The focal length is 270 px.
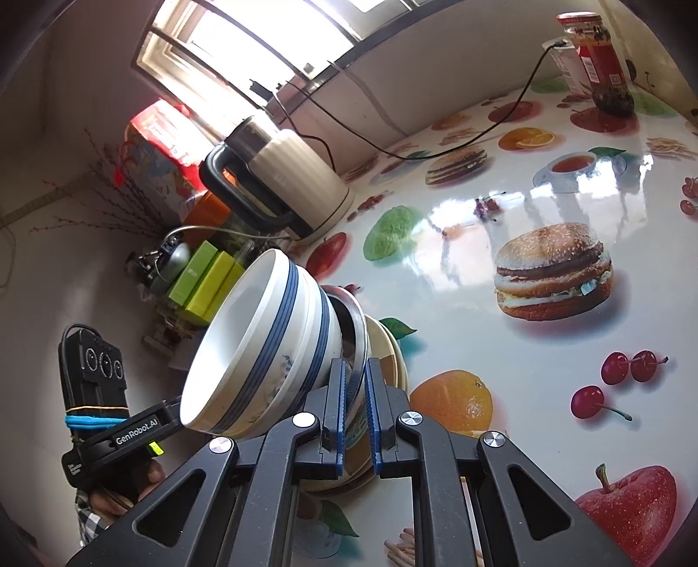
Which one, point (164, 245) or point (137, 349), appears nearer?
point (164, 245)

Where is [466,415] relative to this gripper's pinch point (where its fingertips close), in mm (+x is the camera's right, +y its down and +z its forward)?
(72, 37, 13)

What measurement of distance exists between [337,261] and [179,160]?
499mm

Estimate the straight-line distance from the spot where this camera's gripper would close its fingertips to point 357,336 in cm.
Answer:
1.8

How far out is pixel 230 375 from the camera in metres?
0.087

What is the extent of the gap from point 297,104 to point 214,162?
0.293 m

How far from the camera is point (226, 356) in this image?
17.4cm

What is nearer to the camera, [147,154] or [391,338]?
[391,338]

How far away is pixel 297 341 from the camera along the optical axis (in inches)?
4.22

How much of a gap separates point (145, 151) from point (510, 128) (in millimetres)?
766

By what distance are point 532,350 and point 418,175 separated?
11.92 inches

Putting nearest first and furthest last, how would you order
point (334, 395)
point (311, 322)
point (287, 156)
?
point (334, 395)
point (311, 322)
point (287, 156)

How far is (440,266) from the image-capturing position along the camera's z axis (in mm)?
228

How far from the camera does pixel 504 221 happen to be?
0.202 meters

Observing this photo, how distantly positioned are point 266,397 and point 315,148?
1.937 ft

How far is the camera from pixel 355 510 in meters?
0.146

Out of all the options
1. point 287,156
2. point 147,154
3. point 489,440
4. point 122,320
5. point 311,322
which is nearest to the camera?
point 489,440

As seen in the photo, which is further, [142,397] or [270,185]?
[142,397]

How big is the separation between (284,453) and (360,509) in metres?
0.137

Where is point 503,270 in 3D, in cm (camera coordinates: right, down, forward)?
(11.8, -2.0, 18.0)

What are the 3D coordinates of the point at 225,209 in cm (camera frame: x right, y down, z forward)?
(-27.8, -19.8, 54.0)

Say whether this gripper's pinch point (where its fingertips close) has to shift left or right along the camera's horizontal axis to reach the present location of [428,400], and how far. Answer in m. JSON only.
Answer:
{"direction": "right", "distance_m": 0.053}

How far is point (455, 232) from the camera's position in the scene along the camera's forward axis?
0.239 metres

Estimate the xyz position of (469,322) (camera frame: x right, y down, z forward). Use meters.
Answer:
(0.087, 0.018, 0.178)

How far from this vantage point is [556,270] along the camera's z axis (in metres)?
0.146

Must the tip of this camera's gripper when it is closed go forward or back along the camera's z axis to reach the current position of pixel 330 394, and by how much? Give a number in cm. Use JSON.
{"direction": "back", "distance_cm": 3.6}

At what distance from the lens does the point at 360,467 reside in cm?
13.8
